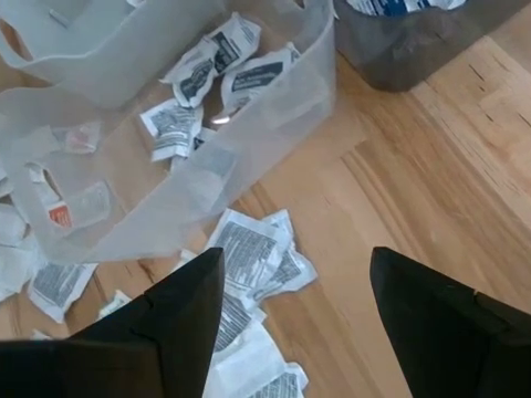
**Question:** wrist cam says up or down from the gripper axis for the dark bin located at (x=396, y=48)?
**Answer:** Up.

**Question:** How far do I shift left or right to line up with the dark bin located at (x=396, y=48)?
**Answer:** 5 centimetres right.

**Question:** How far must you still advance to be level with the long white packet located at (x=253, y=242)?
**Answer:** 11 centimetres.

